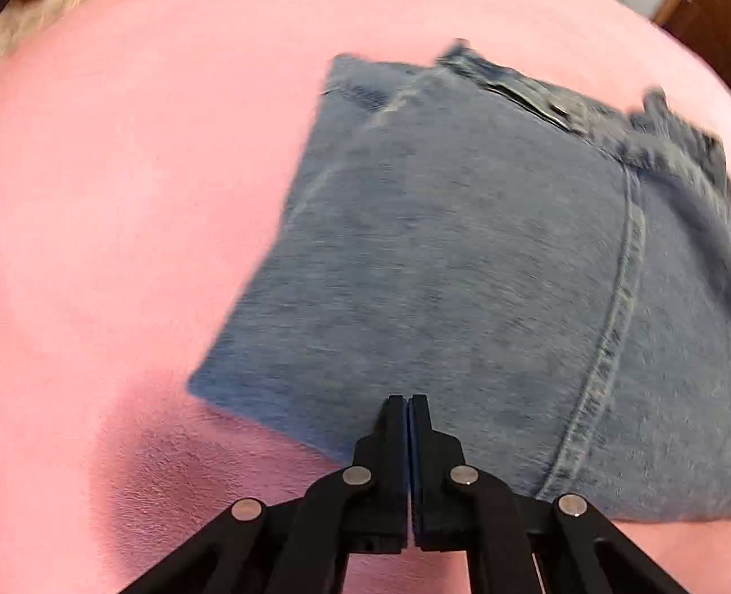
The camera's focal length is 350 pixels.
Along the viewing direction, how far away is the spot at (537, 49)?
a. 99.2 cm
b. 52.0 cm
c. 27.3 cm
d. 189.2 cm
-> c. 27.3 cm
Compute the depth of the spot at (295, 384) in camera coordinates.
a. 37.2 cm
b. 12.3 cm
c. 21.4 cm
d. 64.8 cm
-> b. 12.3 cm
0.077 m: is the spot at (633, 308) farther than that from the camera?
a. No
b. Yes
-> b. Yes
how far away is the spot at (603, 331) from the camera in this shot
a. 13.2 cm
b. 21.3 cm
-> a. 13.2 cm
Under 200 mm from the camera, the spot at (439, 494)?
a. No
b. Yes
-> b. Yes
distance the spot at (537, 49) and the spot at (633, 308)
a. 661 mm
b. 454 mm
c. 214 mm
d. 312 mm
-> d. 312 mm
